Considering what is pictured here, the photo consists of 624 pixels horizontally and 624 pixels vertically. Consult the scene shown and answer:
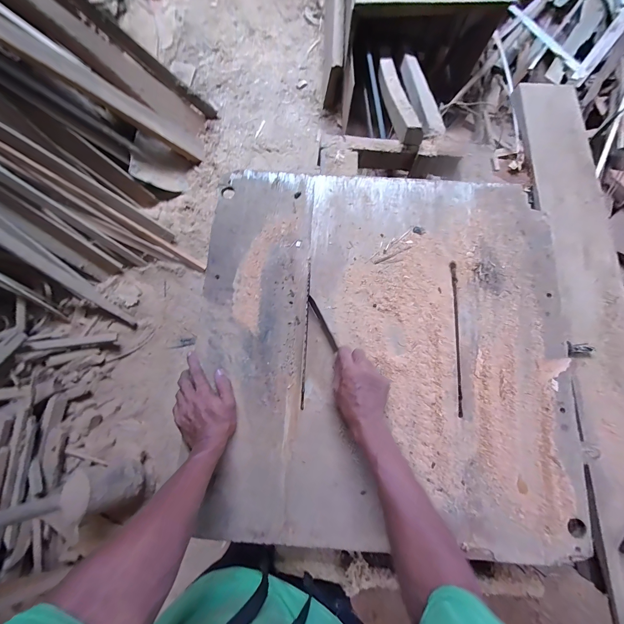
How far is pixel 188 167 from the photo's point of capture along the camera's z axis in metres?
1.412

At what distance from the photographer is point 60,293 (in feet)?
3.897

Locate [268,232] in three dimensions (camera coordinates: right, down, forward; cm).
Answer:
(-9.7, -17.8, 61.3)

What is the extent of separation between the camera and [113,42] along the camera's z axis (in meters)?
1.152

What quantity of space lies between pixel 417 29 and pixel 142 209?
1.461 meters

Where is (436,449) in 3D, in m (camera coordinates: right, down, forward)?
(0.235, 0.259, 0.520)

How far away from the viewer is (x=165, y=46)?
156.4 centimetres

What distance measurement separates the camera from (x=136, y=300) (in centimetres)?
126.0

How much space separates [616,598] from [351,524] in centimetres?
57.4

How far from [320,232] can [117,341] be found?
1099 millimetres

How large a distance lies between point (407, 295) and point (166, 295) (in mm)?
1154

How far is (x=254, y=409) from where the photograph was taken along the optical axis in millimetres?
538

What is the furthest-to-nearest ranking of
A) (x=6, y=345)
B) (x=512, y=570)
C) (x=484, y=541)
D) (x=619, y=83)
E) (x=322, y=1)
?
1. (x=322, y=1)
2. (x=619, y=83)
3. (x=6, y=345)
4. (x=512, y=570)
5. (x=484, y=541)

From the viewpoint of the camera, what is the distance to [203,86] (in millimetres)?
1511

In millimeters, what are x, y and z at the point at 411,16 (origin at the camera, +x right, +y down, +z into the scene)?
(408, -1219, 1137)

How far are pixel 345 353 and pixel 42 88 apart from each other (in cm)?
180.0

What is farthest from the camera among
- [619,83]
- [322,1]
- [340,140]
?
[322,1]

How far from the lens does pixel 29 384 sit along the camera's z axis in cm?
101.3

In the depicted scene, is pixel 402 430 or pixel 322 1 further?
pixel 322 1

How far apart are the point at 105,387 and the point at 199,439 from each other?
0.947 meters

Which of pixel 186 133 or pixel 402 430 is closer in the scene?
pixel 402 430

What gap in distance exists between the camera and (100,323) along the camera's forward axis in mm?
1203

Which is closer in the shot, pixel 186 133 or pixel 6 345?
pixel 6 345
